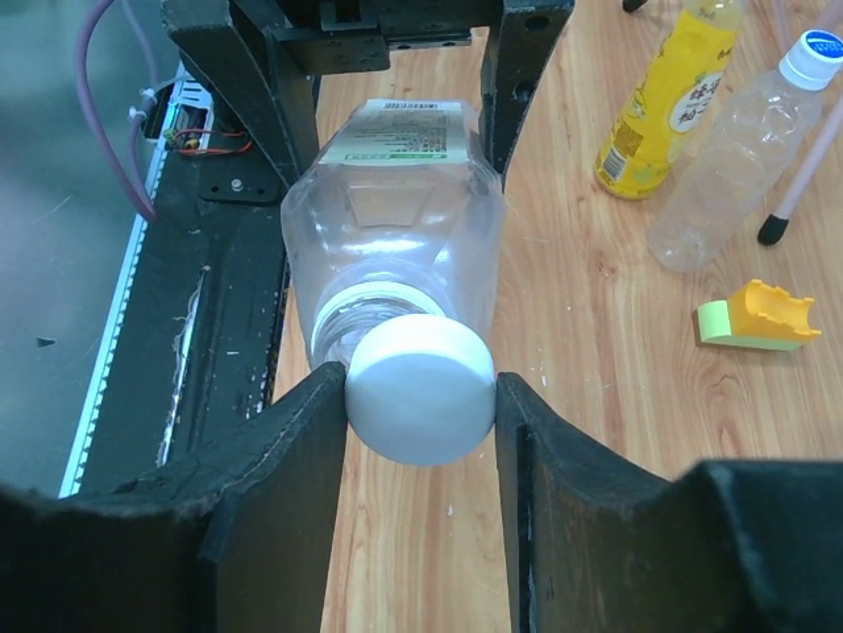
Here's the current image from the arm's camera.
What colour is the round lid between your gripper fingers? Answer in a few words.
White
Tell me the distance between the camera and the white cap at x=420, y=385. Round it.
Roughly 0.14 m.
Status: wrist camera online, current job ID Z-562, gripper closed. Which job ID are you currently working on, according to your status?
The current job ID is Z-562.
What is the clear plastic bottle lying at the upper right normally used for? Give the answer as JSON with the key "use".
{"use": "holding drinks such as water"}
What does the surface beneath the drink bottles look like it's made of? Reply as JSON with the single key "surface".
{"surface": "light wood with visible grain"}
